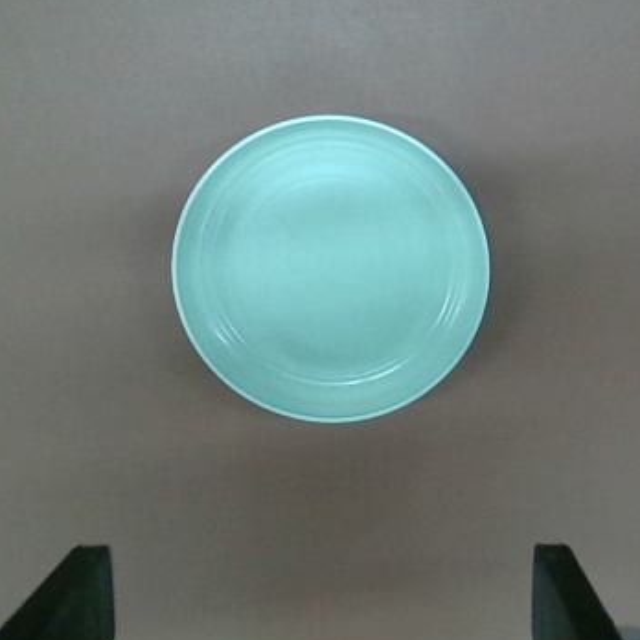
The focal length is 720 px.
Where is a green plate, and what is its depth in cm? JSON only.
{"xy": [333, 265], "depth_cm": 46.3}
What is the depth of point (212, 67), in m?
0.432
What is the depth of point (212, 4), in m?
0.422
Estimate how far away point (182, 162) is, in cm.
44.7
